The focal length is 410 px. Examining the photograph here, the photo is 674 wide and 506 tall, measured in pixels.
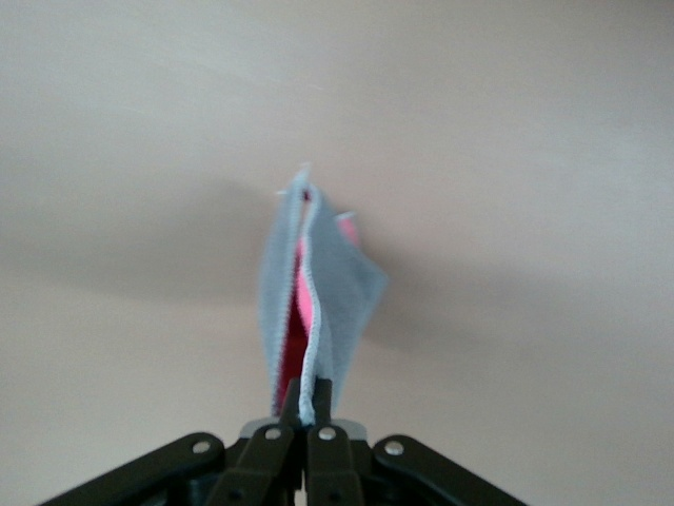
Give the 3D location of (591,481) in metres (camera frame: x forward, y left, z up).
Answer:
(0.480, -0.299, -0.269)

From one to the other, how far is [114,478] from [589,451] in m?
0.539

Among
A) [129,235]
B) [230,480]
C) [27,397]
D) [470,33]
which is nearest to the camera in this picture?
[230,480]

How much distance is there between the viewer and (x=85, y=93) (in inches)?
14.72

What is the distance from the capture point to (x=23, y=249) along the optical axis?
403 mm

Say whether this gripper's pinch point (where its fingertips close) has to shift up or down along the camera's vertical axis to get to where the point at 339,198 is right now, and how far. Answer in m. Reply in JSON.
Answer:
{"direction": "up", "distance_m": 0.115}

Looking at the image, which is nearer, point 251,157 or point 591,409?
point 251,157

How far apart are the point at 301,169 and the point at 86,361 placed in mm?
306

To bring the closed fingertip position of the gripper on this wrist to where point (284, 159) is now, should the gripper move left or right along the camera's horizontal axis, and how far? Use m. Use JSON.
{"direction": "left", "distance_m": 0.042}

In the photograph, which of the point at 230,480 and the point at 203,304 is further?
the point at 203,304

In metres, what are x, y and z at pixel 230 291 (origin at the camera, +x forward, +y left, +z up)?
(0.418, 0.112, -0.038)

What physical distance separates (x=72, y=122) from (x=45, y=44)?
0.068 m

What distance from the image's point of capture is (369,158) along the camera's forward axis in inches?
15.49

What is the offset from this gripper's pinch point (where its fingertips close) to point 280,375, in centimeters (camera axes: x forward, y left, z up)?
(1.9, 1.6, 0.5)

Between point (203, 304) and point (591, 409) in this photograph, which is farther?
point (591, 409)

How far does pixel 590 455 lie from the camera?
0.473 metres

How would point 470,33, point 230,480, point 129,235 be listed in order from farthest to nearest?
point 129,235 → point 470,33 → point 230,480

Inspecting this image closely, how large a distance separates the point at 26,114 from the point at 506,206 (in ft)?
1.531

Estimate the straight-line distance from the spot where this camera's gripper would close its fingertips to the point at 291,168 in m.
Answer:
0.273

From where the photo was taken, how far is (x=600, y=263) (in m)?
0.422

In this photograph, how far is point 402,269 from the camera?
0.418 m

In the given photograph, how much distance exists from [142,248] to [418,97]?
307mm

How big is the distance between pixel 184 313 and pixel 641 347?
0.496 meters

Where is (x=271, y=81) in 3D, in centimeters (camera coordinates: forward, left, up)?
(37.6, 6.3, 16.0)

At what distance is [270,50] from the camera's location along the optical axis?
14.57 inches

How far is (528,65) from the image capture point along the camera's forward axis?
378 millimetres

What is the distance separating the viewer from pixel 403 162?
396 millimetres
